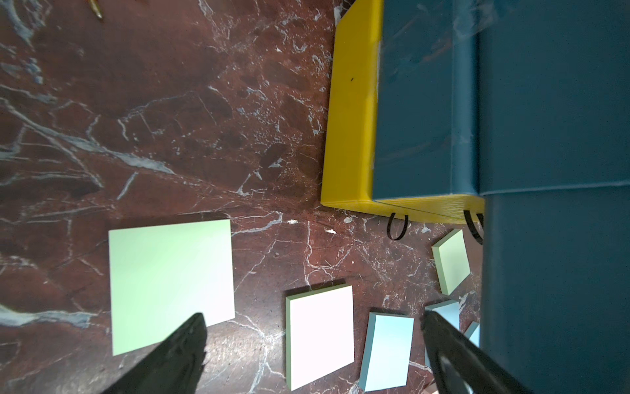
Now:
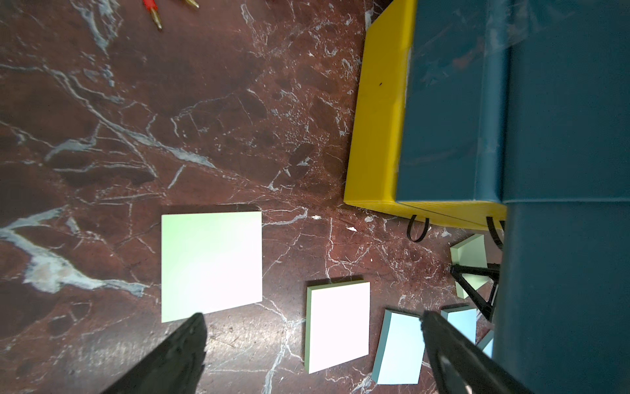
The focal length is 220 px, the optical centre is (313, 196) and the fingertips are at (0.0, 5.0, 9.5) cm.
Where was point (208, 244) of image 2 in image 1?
[168, 260]
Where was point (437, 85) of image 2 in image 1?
[407, 76]
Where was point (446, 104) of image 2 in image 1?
[417, 96]
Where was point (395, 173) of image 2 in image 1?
[371, 170]
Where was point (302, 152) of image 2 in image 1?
[273, 153]
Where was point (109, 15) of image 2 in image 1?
[33, 1]
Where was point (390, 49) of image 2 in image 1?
[359, 43]
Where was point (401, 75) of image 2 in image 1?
[372, 69]
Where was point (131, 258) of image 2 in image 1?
[72, 283]
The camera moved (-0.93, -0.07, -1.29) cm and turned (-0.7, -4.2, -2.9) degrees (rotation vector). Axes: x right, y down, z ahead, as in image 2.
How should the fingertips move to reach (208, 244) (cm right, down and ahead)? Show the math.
Same point in image 1: (168, 260)
Lens distortion: small
With the camera's turn undone = (168, 260) rotated by (0.7, 4.2, 2.9) degrees = (188, 248)
Parallax in x = 188 - 208 = -20 px
Pixels from centre = 188 - 313 = -125 px
Depth = (focal length × move right - pixels from centre × move ahead) / parallax = (220 × (-0.93) - (-125) × (-1.29)) / (-20) = (-204.6 - 161.25) / (-20) = -365.85 / (-20) = 18.3 cm
Right of the camera ≈ -8.7 cm
Down from the camera ≈ 3.8 cm
Offset = (right, down, depth) - fingertips = (-8.7, 3.8, 18.3) - (0.0, 5.0, 9.5) = (-8.7, -1.2, 8.8) cm
Between the fingers? no
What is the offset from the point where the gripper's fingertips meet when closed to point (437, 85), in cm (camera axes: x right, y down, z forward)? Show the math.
Same point in image 1: (407, 76)
Lens distortion: small
With the camera's turn undone = (407, 76) rotated by (0.7, 4.2, 2.9) degrees = (434, 74)
Parallax in y = 74 - 85 = -11 px
Pixels from centre = 74 - 196 = -122 px
Depth = (focal length × move down - pixels from centre × move ahead) / parallax = (220 × (-0.07) - (-122) × (-1.29)) / (-11) = (-15.4 - 157.38) / (-11) = -172.78 / (-11) = 15.7 cm
Right of the camera ≈ 8.9 cm
Down from the camera ≈ -7.4 cm
Offset = (right, down, depth) - fingertips = (8.9, -7.4, 15.7) - (0.0, 5.0, 9.5) = (8.9, -12.4, 6.2) cm
Between the fingers? no
